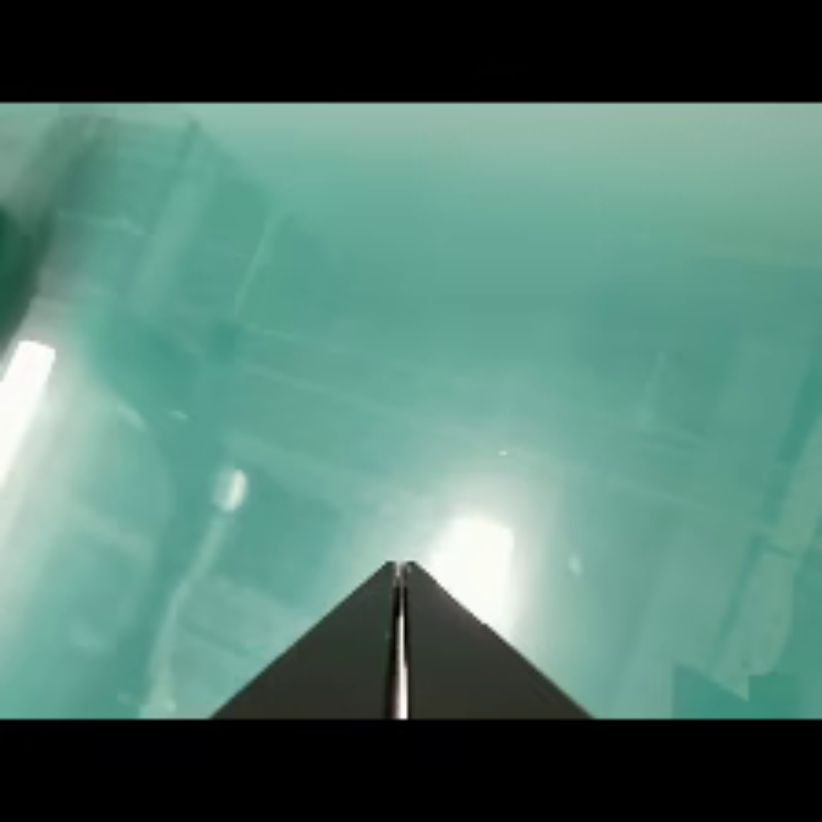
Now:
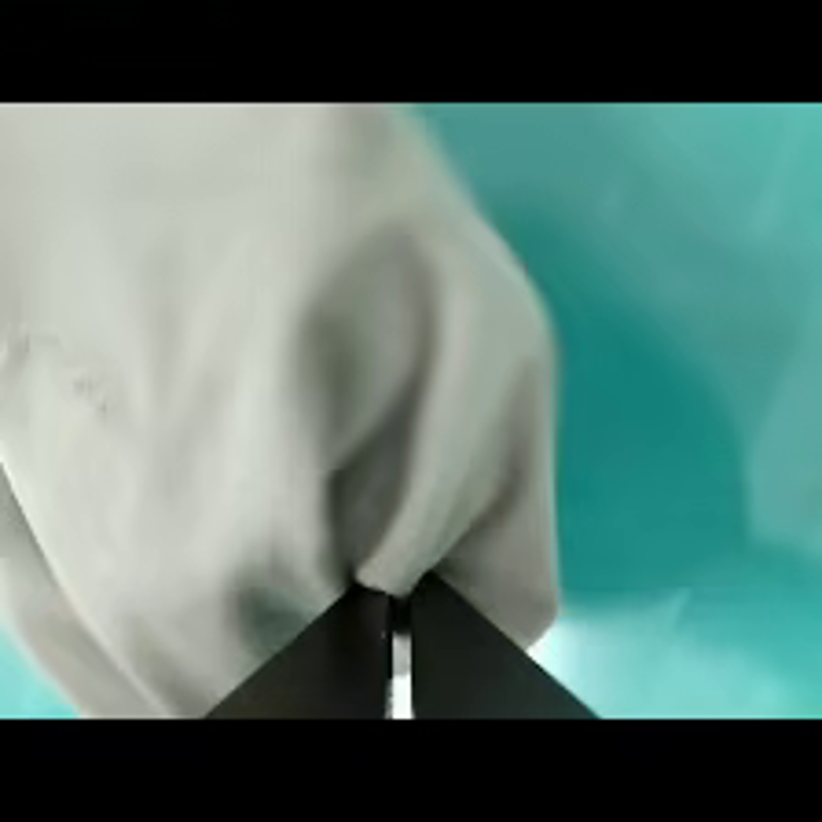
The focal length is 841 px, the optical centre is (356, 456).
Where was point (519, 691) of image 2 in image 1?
on the gripper
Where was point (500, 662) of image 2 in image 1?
on the gripper
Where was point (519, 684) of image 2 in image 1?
on the gripper
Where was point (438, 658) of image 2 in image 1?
on the gripper
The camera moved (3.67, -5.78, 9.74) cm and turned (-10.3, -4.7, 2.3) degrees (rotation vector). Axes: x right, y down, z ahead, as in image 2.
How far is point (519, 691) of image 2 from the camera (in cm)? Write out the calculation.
In image 1: it moves with the camera, so can't triangulate
Depth by eye ~ 11.3 cm
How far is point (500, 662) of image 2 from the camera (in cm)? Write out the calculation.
In image 1: it moves with the camera, so can't triangulate
Depth by eye ~ 12.1 cm
